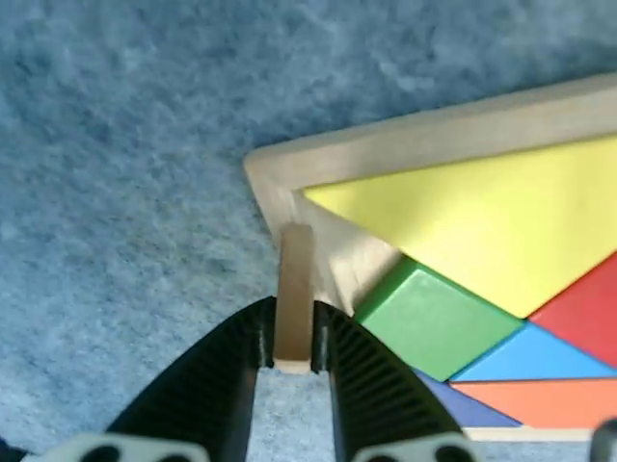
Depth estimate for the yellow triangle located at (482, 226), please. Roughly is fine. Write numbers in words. One hundred three millimetres.
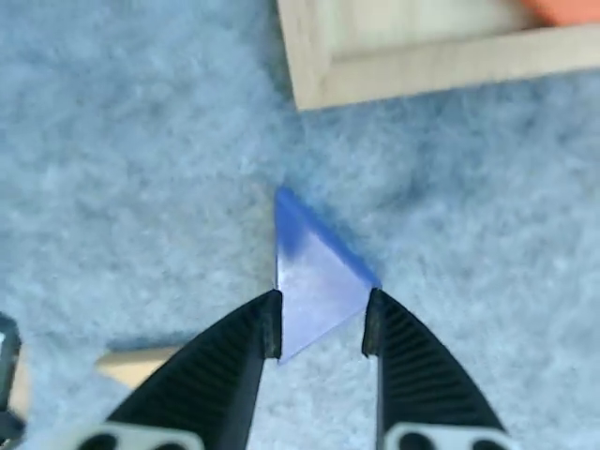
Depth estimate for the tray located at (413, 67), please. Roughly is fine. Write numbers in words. One hundred five millimetres.
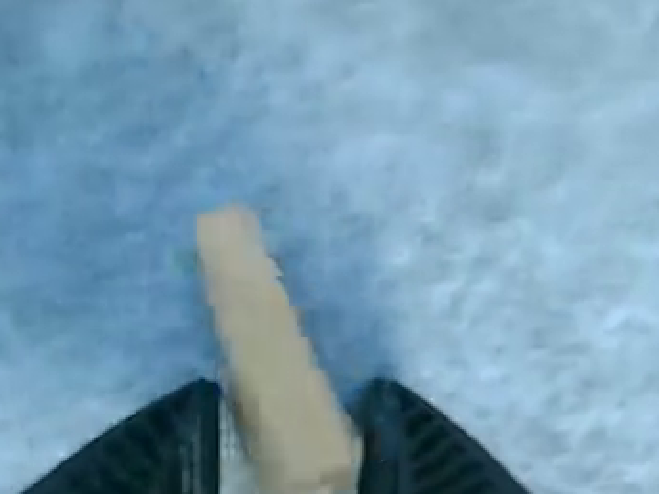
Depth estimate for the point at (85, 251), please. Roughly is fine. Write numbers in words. One hundred eleven millimetres.
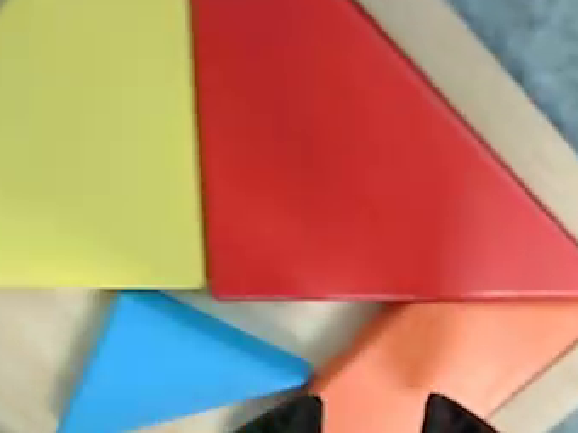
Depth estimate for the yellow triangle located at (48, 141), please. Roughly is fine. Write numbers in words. One hundred twenty-five millimetres.
